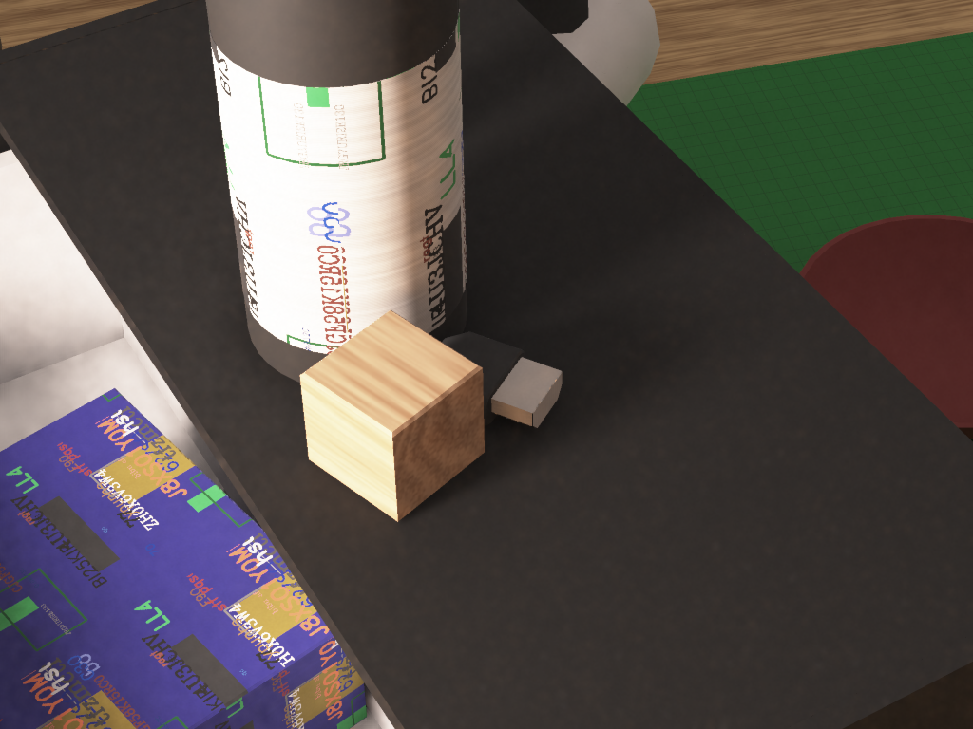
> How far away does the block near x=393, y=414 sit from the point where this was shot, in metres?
0.559 m.
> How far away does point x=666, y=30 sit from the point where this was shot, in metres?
2.758 m.
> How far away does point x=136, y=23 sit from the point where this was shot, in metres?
0.752 m.
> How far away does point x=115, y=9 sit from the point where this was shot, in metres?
2.811 m.
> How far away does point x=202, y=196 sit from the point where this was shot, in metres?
0.681 m.
